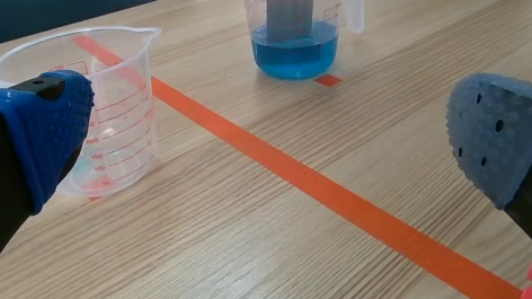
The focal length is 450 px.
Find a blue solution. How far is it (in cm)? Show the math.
Location: (306, 56)
Edges: (254, 55), (336, 47)
Size in pixels = sqrt((336 - 254)^2 + (55 - 47)^2) = 82 px
True size ≈ 7.3 cm
Distance = focal length * true size / size in pixels = 450 * 7.3 / 82 = 40.1 cm
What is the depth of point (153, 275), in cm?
21.8
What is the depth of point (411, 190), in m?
0.256
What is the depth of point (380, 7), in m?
0.573
